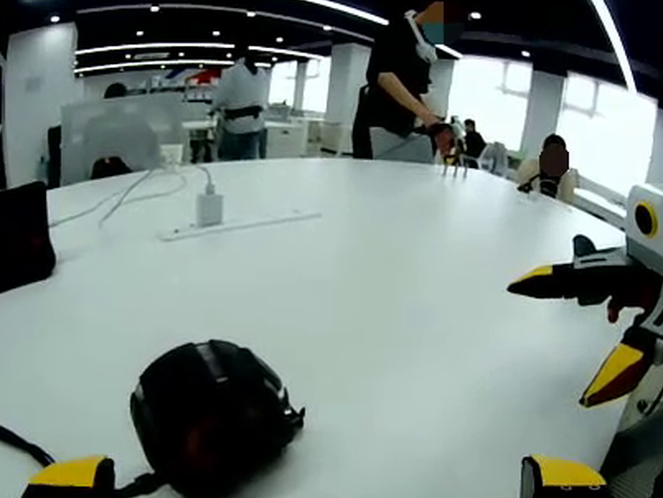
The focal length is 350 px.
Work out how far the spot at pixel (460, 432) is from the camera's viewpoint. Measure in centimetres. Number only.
23.0

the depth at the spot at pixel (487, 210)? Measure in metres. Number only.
0.950

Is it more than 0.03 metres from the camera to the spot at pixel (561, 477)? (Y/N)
Y

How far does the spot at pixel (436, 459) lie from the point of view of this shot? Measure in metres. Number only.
0.206

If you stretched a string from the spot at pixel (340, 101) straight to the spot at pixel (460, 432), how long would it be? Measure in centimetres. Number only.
656.7

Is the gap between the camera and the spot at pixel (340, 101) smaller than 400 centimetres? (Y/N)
N

